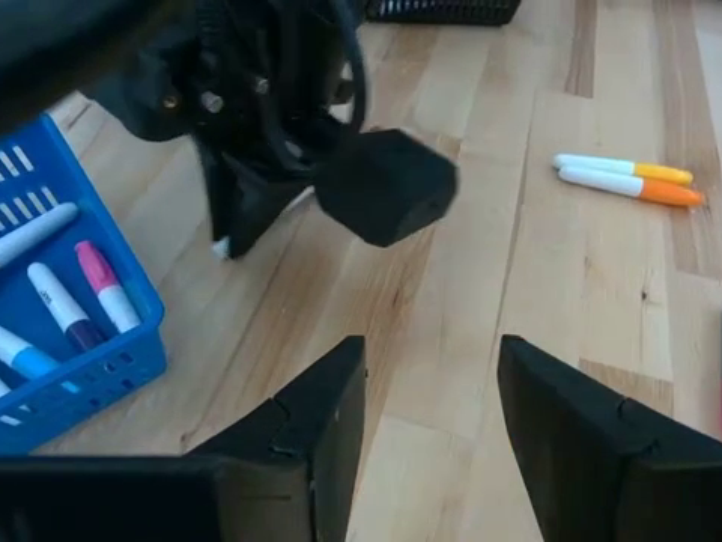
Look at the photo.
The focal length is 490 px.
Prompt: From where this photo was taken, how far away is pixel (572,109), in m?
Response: 0.353 m.

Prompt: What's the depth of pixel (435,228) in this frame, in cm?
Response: Somewhere near 28.5 cm.

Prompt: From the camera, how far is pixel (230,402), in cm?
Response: About 22.4 cm.

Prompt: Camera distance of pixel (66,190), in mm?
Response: The camera is 275 mm from pixel (66,190).

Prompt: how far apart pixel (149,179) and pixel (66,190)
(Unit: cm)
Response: 4.6 cm

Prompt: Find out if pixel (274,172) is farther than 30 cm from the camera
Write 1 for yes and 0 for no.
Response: 0

